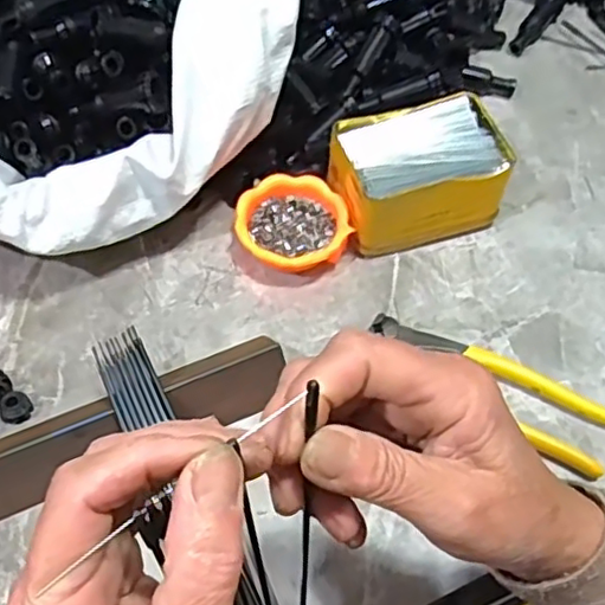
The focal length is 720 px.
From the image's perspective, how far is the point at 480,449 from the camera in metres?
0.25

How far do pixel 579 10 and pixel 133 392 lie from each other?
54.2 centimetres

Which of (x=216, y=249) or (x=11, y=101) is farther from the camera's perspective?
(x=216, y=249)

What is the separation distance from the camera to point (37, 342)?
0.48m

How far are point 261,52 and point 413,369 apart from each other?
316 millimetres

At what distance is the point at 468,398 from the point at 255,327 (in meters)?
0.26

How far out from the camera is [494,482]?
0.820 feet

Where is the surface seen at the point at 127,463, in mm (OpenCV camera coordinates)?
(-49, 46, 198)

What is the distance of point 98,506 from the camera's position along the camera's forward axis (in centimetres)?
19.5

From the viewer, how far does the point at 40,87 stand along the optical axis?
0.49 m

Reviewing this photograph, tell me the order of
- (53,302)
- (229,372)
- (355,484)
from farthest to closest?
(53,302) > (229,372) > (355,484)

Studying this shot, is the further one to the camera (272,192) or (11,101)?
(272,192)

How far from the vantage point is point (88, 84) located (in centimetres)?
47.3

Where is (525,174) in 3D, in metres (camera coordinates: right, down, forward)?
(0.172, -0.096, 0.588)

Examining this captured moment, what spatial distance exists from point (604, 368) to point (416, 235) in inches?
6.19

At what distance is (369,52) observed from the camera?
1.946 ft

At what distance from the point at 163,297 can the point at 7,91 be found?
15.8cm

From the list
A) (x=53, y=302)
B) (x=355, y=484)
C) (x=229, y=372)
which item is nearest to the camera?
(x=355, y=484)

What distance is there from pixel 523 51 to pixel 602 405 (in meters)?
0.35

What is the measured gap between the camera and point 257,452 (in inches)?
8.82

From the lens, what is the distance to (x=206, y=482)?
0.20 m

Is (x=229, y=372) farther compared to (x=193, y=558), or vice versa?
(x=229, y=372)

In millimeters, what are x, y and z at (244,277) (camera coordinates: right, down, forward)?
(-41, -15, 515)
